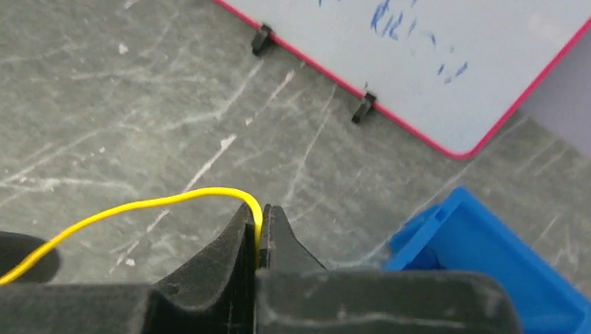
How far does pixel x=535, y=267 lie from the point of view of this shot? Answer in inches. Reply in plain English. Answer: Its depth is about 14 in.
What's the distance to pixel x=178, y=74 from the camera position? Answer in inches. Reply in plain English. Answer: That's 20 in.
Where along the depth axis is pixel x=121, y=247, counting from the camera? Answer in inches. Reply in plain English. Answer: The depth is 16 in.
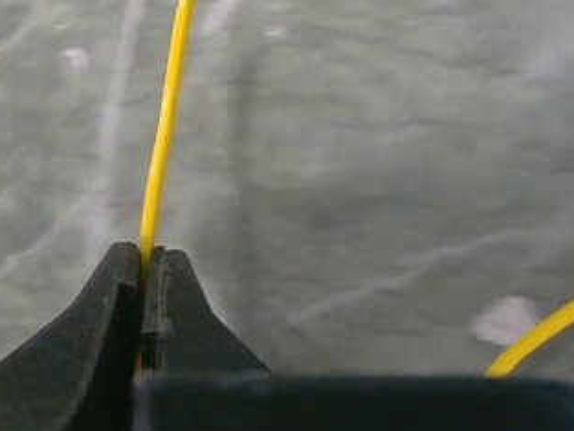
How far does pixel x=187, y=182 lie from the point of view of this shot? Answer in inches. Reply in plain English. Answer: Its depth is about 7 in.
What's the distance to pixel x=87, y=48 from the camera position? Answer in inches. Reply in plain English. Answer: That's 7 in.
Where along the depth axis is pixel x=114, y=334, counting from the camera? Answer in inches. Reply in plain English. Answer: The depth is 4 in.
